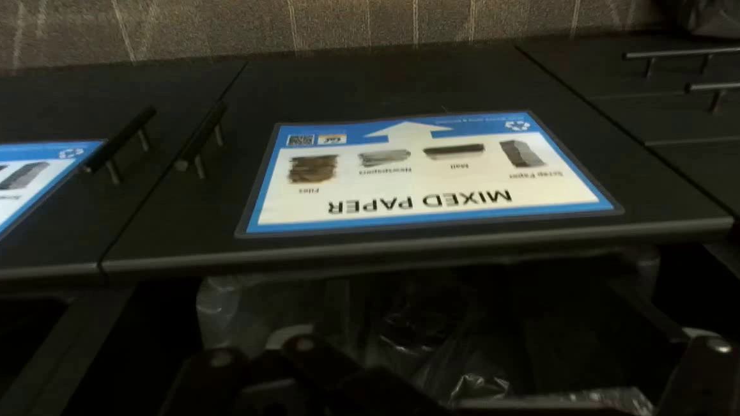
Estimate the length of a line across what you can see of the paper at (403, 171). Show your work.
True size ≈ 28.7 cm
Endpoints: (259, 180), (575, 161)
Size in pixels = sqrt((575 - 259)^2 + (180 - 161)^2) = 317 px
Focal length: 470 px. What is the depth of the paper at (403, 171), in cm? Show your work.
Depth = focal length * true size / size in pixels = 470 * 28.7 / 317 = 42.6 cm
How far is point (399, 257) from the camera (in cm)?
33.7
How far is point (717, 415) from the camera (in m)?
0.08
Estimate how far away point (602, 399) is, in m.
0.21
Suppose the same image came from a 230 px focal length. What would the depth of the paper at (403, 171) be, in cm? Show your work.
Depth = focal length * true size / size in pixels = 230 * 28.7 / 317 = 20.8 cm
